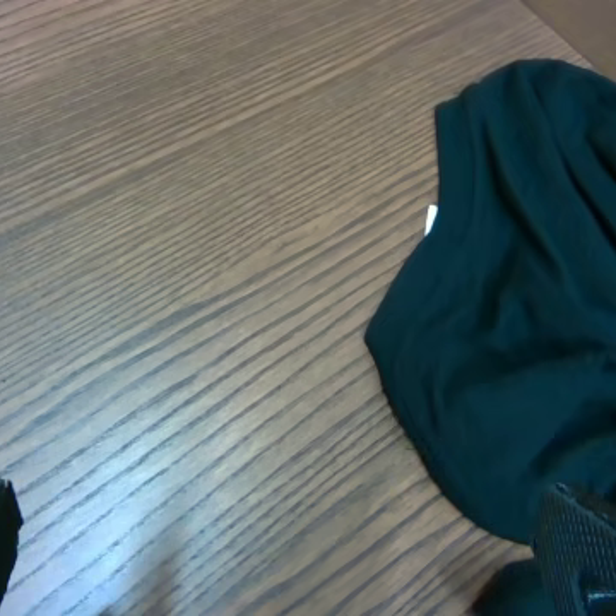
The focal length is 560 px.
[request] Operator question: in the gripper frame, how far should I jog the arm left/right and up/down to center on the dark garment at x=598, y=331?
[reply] 6.3 in to the right, 2.1 in down
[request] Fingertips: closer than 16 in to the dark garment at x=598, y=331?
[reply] yes
